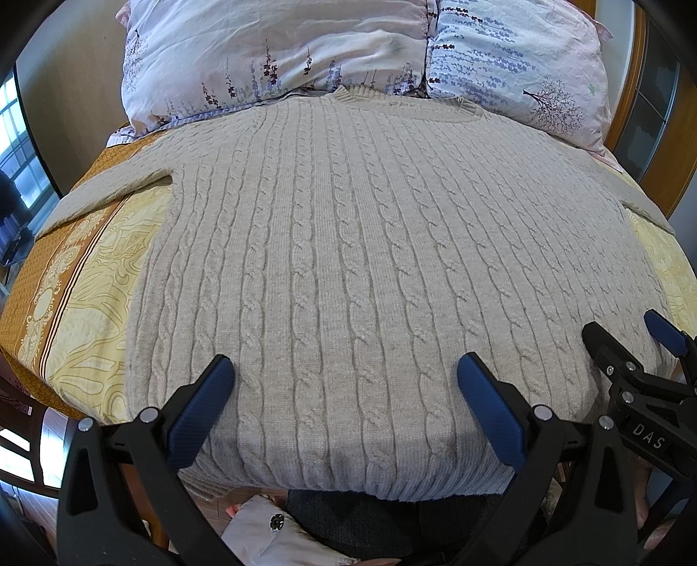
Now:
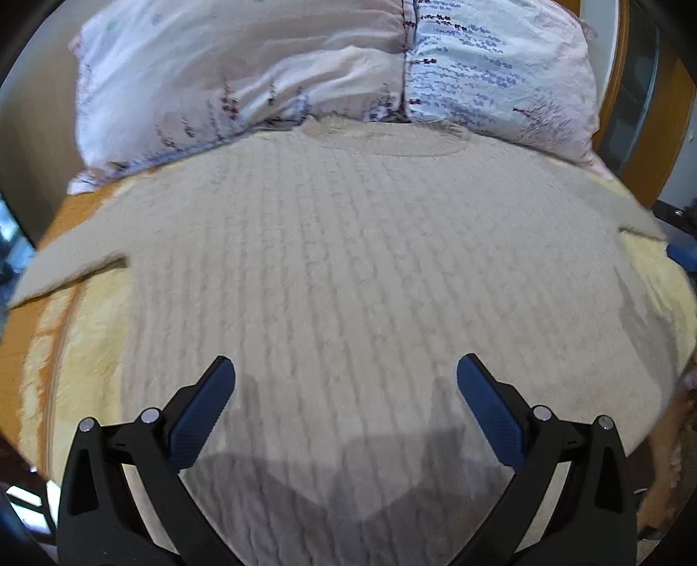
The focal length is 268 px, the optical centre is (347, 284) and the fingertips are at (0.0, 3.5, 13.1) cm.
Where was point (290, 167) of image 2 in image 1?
[322, 120]
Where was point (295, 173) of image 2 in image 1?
[326, 122]
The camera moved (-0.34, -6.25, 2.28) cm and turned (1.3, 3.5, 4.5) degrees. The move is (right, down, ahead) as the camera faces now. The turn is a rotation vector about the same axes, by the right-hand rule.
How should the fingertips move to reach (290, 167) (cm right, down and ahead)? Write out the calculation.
Match in image 1: (322, 120)
Lens distortion: too large to triangulate
Depth by eye: about 23.6 cm
Right of the camera: about -5.4 cm
Down from the camera: about -11.2 cm
From the fingertips = (right, down, depth) - fingertips = (-5.4, -11.2, 23.6) - (0.0, 3.5, 13.1) = (-5.4, -14.7, 10.5) cm
If I closed now, would that point be between the fingertips? no
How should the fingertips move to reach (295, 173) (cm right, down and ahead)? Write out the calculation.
Match in image 1: (326, 122)
Lens distortion: too large to triangulate
Depth by eye: about 23.1 cm
Right of the camera: about -4.8 cm
Down from the camera: about -10.4 cm
From the fingertips = (right, down, depth) - fingertips = (-4.8, -10.4, 23.1) - (0.0, 3.5, 13.1) = (-4.8, -13.9, 10.0) cm
If I closed now, would that point be between the fingertips? no
